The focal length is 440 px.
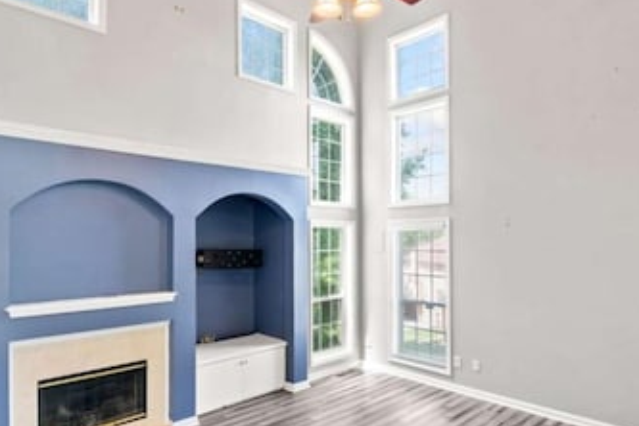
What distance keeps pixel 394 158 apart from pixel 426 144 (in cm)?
48

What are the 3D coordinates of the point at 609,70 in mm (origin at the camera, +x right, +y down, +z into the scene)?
(2702, -1329, 4360)

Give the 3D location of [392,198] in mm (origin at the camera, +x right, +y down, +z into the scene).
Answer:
(965, -177, 6066)

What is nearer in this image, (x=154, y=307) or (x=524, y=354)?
(x=154, y=307)

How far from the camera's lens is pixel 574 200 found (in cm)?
453

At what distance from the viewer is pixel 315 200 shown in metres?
5.92

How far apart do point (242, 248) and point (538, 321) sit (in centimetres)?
350

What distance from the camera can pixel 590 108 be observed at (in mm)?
4469

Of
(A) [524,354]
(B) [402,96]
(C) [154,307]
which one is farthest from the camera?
(B) [402,96]

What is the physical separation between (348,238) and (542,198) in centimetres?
255

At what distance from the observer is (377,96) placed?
6.28 m

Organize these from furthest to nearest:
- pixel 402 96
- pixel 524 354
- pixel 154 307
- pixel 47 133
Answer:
pixel 402 96
pixel 524 354
pixel 154 307
pixel 47 133

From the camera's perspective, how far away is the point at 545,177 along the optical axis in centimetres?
472

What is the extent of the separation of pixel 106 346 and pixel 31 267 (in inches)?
35.9

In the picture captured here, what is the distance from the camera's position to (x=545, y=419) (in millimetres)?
4515

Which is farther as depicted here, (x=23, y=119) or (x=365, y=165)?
(x=365, y=165)

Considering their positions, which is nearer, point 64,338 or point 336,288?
point 64,338

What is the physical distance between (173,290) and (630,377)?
14.2 feet

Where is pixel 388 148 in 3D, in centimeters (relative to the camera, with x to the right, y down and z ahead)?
(91, -86, 611)

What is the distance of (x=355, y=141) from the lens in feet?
21.2

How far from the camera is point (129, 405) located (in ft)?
12.7

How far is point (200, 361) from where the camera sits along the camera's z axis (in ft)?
14.7

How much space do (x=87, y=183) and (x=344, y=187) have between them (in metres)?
3.53
